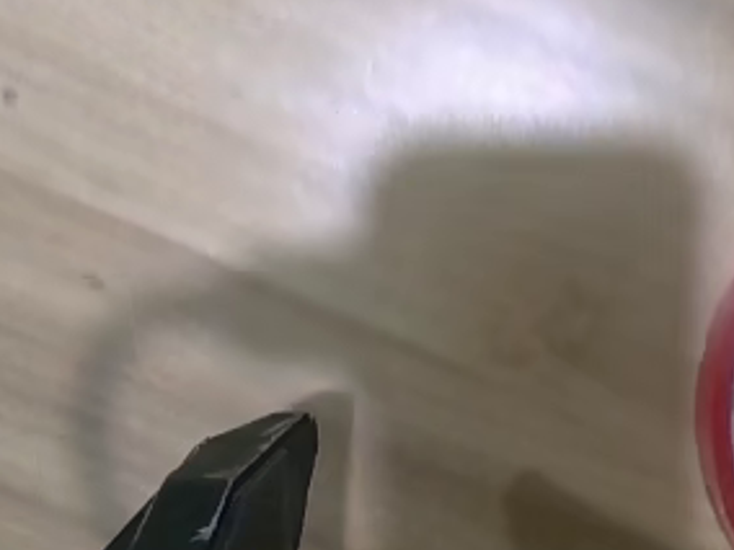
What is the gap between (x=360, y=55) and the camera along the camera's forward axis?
15.6 cm

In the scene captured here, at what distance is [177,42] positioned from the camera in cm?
15.9

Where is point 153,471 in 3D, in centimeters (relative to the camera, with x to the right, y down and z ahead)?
(-3.2, 3.0, 16.0)

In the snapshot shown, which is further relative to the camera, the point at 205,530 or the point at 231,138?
the point at 231,138

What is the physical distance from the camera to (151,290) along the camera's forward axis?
0.523 ft

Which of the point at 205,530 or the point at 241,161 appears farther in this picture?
the point at 241,161

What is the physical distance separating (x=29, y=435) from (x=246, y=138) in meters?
0.055

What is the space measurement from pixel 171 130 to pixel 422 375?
0.169ft

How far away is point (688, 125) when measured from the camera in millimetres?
153

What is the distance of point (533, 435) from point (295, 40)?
0.225 ft

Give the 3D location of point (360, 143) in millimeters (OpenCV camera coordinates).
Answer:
(-1, -19, 157)

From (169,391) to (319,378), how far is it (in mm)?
23

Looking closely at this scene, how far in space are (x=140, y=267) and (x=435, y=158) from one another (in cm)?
4.7

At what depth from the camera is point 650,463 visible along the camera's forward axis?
0.506 feet

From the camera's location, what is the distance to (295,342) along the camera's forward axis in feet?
0.518

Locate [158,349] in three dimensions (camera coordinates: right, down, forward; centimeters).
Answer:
(-3.1, 1.2, 15.9)

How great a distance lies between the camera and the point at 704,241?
0.502ft

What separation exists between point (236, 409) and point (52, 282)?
33 millimetres

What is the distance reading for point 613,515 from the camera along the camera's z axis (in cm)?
15.5

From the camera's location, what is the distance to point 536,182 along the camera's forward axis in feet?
0.508
